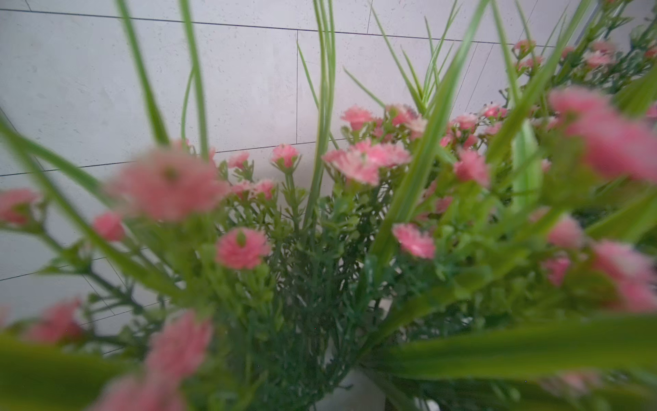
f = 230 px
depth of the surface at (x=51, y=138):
9.3 inches
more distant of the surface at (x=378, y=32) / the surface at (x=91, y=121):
the surface at (x=378, y=32)
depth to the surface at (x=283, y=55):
10.7 inches
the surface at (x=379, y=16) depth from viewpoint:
11.2 inches
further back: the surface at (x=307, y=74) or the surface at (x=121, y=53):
the surface at (x=307, y=74)
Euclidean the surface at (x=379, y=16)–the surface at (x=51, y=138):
15.2 inches
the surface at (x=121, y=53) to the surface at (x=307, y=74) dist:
7.5 inches
